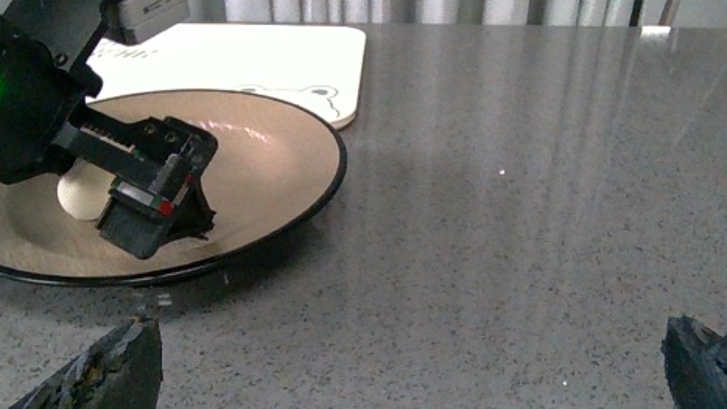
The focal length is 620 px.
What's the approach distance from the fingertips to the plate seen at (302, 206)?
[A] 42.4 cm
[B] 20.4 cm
[B] 20.4 cm

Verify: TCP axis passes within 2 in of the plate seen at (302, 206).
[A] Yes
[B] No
[B] No

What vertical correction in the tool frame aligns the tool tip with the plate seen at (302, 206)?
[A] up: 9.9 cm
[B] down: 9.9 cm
[B] down: 9.9 cm

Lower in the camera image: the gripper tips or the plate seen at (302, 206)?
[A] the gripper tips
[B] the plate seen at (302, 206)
[A] the gripper tips

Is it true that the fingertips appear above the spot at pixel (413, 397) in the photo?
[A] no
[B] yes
[B] yes

